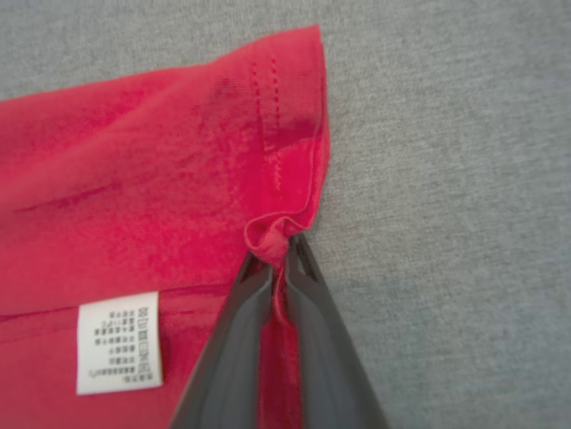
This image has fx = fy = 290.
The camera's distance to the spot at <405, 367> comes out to 3.6 inches.
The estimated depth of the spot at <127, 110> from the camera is 3.8 inches.
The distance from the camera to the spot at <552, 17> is 4.0 inches.
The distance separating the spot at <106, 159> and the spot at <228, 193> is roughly 1.6 inches.
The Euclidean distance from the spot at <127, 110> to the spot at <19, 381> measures 3.7 inches.
